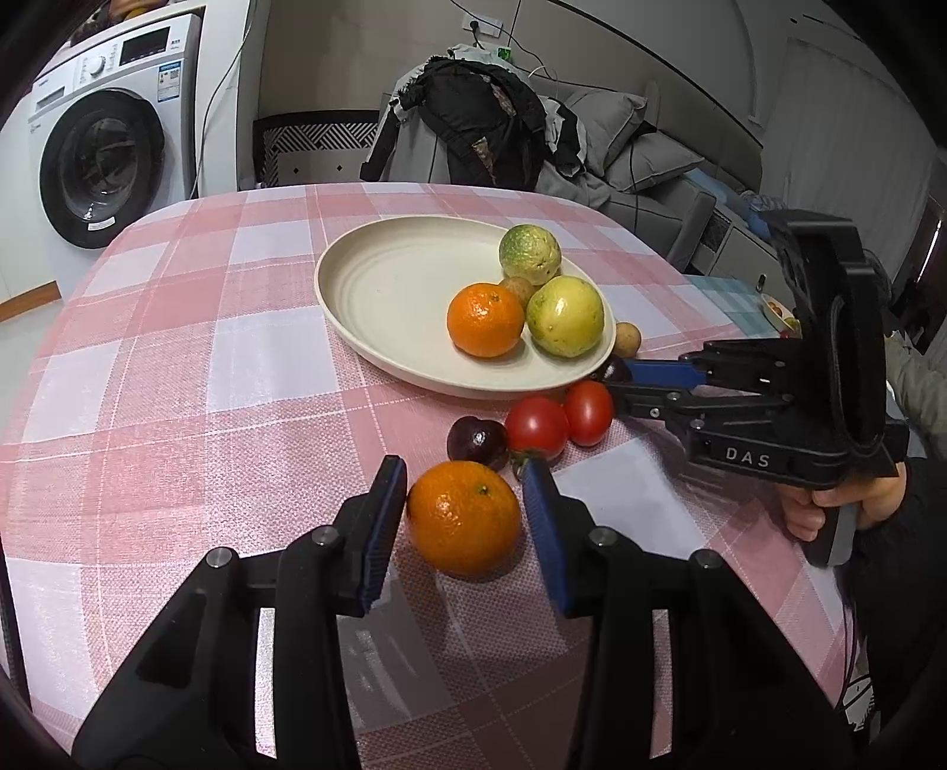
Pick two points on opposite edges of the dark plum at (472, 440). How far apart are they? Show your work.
Physical size: about 2.6 cm
Edges: (448, 434), (508, 449)
Size in the image = sqrt((508 - 448)^2 + (449 - 434)^2) = 62 px
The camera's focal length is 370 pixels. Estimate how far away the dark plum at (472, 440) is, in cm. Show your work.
Depth = focal length * physical size / size in the image = 370 * 2.6 / 62 = 15.5 cm
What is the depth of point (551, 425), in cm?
15.6
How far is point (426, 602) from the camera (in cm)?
11.5
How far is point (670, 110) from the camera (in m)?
1.482
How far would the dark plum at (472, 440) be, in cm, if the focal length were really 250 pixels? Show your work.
Depth = focal length * physical size / size in the image = 250 * 2.6 / 62 = 10.5 cm
